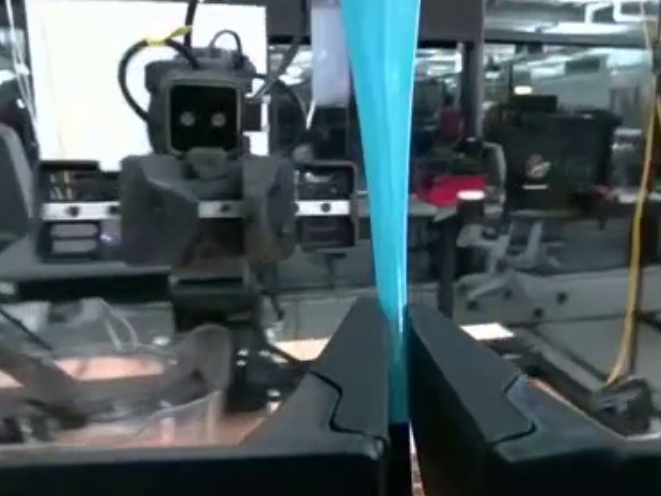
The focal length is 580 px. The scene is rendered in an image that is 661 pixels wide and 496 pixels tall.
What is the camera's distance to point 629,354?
8.453ft

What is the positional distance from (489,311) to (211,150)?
10.826 ft

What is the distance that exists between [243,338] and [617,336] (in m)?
3.037

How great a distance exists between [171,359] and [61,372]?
107 mm

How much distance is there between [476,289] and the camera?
349.9 centimetres

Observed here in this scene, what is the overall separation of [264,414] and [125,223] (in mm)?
351

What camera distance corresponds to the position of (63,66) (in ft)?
9.308

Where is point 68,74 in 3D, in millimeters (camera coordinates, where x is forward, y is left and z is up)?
(2846, 1290, 860)

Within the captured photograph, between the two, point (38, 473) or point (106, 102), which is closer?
point (38, 473)

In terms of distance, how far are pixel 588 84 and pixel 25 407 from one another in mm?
3848

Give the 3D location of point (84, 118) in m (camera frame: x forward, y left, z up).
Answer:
(2.898, 1.228, 0.650)

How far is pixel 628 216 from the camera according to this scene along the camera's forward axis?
240.6cm

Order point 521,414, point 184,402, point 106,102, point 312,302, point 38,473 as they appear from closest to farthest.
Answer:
point 38,473
point 521,414
point 184,402
point 106,102
point 312,302

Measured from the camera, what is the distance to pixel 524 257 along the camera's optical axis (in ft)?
11.552

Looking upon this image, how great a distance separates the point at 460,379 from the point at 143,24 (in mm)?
3160

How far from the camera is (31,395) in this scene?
57.2 centimetres

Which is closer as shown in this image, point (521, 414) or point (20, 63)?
point (521, 414)

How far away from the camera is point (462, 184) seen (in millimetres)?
2583

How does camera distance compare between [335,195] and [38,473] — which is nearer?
[38,473]

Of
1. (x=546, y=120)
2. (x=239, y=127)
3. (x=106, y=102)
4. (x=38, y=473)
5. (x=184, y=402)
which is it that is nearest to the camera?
(x=38, y=473)

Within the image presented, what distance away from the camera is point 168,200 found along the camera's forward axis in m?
0.296

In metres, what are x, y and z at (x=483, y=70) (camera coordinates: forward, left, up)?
(3.507, -0.959, 1.107)

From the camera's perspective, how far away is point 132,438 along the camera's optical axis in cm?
56.3
